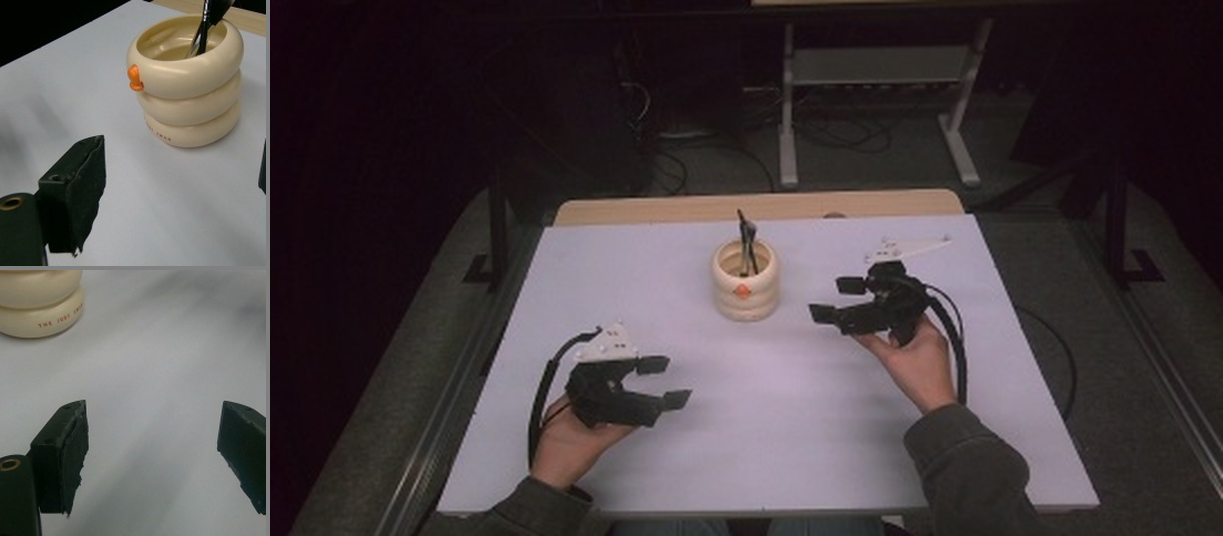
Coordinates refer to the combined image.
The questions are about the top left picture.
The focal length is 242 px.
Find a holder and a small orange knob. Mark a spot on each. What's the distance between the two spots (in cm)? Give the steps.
Holder: pixel (185, 83), depth ~ 18.5 cm
Small orange knob: pixel (133, 78), depth ~ 19.7 cm
Offset in the image plane ~ 4.2 cm
Depth offset = 19.7 - 18.5 = 1.2 cm
Distance = sqrt(offset in the image plane**2 + depth offset**2) = sqrt(4.2**2 + 1.2**2) = 4.4 cm
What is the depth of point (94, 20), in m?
0.534
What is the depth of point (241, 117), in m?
0.261
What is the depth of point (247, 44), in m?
0.350
